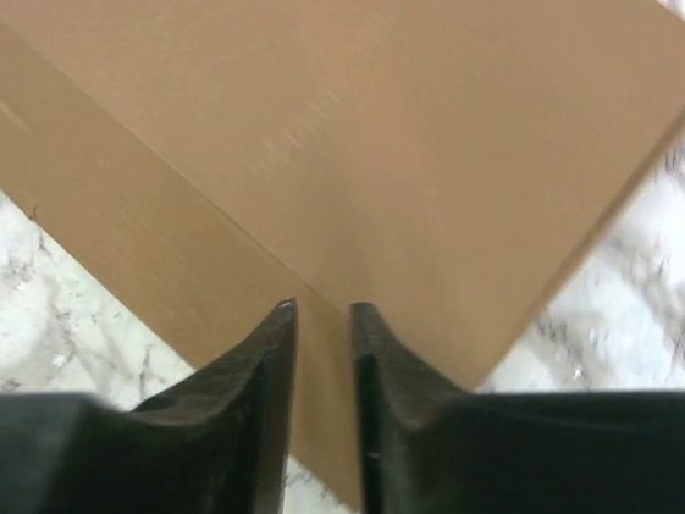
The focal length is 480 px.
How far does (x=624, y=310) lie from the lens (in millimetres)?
240

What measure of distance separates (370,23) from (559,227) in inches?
4.36

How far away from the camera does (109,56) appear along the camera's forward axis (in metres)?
0.19

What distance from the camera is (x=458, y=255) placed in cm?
18.1

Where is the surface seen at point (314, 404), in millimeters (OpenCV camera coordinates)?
(-10, 55, 181)

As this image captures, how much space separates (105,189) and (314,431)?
12.5cm

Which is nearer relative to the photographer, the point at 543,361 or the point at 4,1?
the point at 4,1

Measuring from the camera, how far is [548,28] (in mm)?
192

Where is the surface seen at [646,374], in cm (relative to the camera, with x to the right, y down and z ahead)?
(15.1, 5.8, 23.7)

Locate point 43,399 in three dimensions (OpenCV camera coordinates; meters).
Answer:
(-0.022, 0.010, 0.035)

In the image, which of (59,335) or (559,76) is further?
(59,335)

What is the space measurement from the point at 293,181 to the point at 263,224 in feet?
0.07

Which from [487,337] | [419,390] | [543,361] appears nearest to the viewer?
[419,390]

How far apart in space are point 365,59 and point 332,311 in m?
0.10

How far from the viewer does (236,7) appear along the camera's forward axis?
195 millimetres

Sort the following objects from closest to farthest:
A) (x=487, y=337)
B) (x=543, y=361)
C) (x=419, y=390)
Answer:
(x=419, y=390) < (x=487, y=337) < (x=543, y=361)

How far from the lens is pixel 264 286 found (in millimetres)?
181

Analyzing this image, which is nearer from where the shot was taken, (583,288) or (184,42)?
(184,42)

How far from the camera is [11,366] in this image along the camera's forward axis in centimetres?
24.3

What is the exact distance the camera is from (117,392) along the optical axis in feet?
0.79

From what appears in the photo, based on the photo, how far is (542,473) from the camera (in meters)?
0.03

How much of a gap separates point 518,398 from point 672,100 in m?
0.21

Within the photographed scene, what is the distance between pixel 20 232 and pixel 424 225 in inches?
8.35
